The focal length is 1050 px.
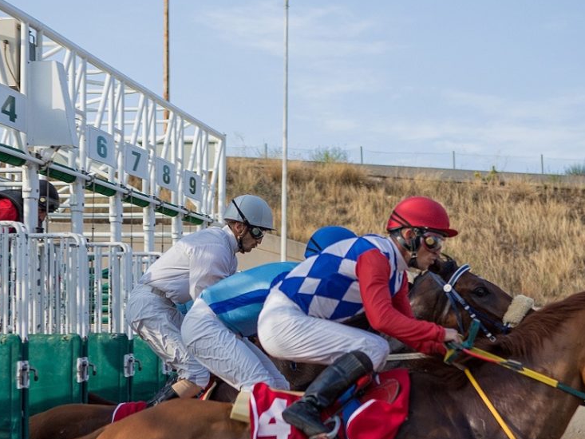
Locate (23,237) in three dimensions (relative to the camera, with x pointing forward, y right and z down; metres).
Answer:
(5.99, -1.52, 0.10)

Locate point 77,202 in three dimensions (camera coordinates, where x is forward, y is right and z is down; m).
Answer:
(11.21, -2.27, -0.18)

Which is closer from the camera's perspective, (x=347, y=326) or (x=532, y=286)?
(x=347, y=326)

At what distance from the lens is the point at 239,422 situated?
387 cm

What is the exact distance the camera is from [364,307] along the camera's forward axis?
416cm

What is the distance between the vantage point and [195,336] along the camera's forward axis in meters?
4.61

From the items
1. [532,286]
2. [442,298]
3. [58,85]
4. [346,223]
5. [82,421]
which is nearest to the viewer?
[82,421]

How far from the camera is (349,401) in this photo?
3.98 m

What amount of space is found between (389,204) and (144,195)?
13.6m

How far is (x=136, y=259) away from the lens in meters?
9.22

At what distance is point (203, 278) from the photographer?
5.37m

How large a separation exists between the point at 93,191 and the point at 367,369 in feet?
28.2

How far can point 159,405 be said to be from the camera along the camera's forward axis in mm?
3994

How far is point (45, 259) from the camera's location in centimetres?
675

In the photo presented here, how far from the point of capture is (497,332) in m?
6.51

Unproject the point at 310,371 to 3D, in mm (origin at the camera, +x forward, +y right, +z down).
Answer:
(5942, 99, 861)

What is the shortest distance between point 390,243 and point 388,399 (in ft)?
2.13

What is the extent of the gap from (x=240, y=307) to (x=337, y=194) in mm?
22927

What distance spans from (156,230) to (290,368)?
1855 cm

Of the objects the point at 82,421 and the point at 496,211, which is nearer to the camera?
the point at 82,421

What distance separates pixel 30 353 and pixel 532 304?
3.07 meters

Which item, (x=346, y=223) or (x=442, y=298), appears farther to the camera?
(x=346, y=223)

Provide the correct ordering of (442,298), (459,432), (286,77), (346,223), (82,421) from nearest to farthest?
(459,432)
(82,421)
(442,298)
(286,77)
(346,223)
